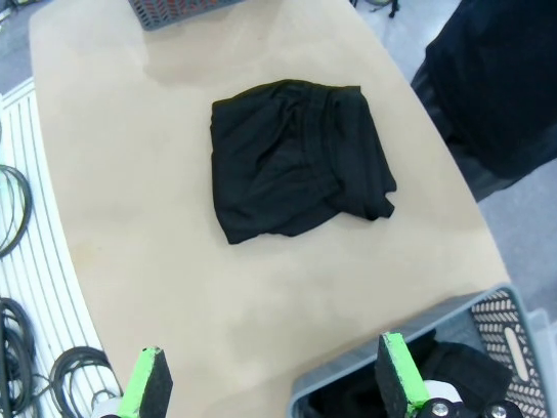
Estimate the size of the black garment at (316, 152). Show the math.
Actual size ≈ 23.9 cm
Edges: (213, 173), (378, 140)
Apparent size = √((378 − 213)² + (173 − 140)²) = 168 px
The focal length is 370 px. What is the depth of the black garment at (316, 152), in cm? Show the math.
Distance from the camera = focal length × actual size / apparent size = 370 × 23.9 / 168 = 52.6 cm
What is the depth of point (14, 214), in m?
0.636
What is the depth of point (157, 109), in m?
0.528
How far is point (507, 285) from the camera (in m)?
0.387
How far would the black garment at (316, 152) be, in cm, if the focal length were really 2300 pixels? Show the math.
Distance from the camera = focal length × actual size / apparent size = 2300 × 23.9 / 168 = 327.2 cm
